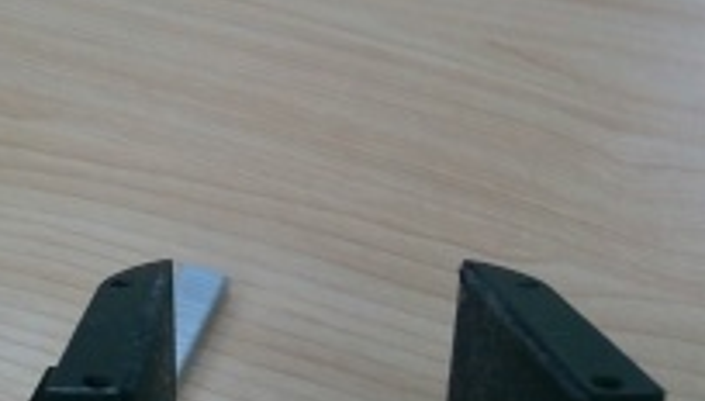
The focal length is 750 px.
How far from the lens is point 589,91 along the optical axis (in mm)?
258

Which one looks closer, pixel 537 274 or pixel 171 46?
pixel 537 274

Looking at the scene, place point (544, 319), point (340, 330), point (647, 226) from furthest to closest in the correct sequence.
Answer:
1. point (647, 226)
2. point (340, 330)
3. point (544, 319)

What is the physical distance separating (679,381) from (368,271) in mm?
76

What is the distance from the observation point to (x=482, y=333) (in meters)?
0.094

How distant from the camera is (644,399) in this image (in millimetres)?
72

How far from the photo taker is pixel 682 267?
0.206 metres

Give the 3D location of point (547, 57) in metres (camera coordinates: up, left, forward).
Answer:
(0.048, -0.064, 0.271)

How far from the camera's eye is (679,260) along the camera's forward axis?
0.208m

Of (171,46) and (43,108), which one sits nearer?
(43,108)

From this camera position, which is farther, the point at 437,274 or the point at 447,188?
the point at 447,188

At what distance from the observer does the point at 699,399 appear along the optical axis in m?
0.177

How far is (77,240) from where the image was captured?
0.642ft

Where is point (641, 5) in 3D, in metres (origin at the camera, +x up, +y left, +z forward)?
(0.070, -0.103, 0.297)

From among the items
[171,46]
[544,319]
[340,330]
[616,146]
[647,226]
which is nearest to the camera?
[544,319]

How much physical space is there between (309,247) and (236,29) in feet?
0.350

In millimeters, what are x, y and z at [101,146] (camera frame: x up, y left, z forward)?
(16, 76, 223)

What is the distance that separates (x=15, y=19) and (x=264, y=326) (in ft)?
0.547

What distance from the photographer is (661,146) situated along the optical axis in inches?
9.44

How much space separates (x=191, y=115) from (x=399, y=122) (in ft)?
0.212

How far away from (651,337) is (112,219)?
14.1 centimetres

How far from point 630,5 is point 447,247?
145 mm

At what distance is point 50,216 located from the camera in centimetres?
20.1
